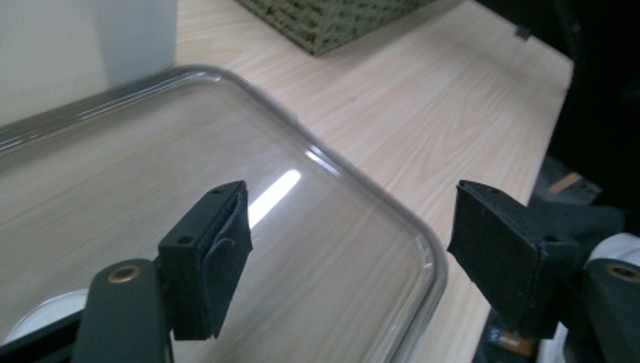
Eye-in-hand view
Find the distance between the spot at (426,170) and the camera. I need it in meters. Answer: 0.232 m
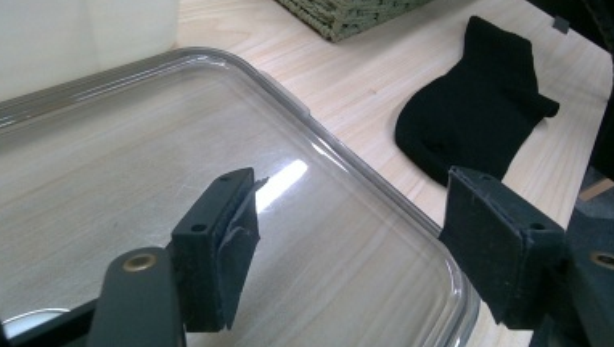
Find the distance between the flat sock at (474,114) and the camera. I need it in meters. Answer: 0.251 m
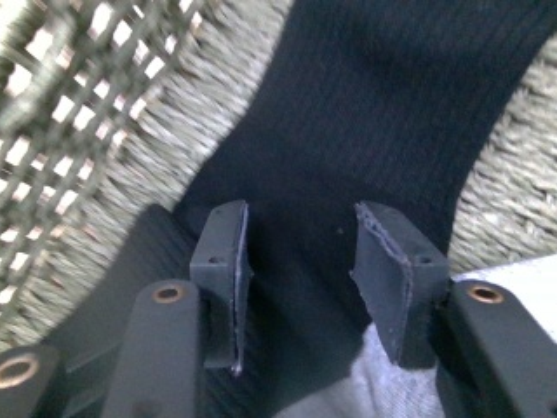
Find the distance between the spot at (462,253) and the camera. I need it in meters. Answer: 0.118 m
